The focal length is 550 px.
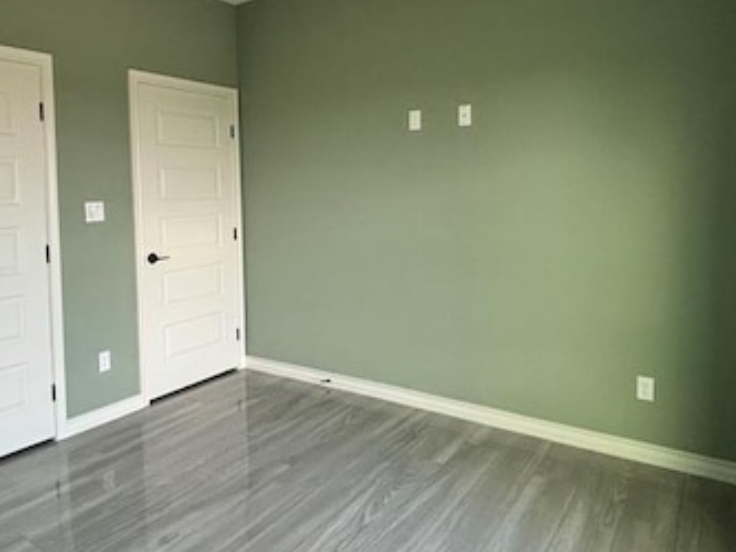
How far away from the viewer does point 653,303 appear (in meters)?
2.84

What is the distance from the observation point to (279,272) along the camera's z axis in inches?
158

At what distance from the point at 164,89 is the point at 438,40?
178 cm

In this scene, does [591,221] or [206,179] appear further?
[206,179]

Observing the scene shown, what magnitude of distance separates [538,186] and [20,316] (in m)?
2.86

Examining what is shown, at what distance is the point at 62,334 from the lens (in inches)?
118

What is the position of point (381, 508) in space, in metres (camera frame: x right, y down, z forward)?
(0.03, 0.98, 2.49)

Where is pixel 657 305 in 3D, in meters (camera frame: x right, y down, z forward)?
(1.36, 0.12, 2.83)

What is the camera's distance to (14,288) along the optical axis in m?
2.74

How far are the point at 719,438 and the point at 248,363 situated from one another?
294 centimetres

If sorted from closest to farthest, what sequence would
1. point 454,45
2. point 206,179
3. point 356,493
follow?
point 356,493
point 454,45
point 206,179

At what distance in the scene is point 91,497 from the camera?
8.12 feet

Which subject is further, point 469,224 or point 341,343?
point 341,343

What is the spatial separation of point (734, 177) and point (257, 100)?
9.50ft

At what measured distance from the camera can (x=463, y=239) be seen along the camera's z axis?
3.27m

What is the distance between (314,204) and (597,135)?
1.80 metres

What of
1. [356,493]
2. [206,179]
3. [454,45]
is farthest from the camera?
[206,179]

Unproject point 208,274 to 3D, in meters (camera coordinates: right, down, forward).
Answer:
(-1.18, -0.03, 3.89)

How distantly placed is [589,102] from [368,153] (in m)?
1.31

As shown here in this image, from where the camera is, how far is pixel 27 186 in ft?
8.94

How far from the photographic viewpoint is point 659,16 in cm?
263

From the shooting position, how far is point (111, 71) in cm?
307

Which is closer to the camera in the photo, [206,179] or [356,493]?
[356,493]
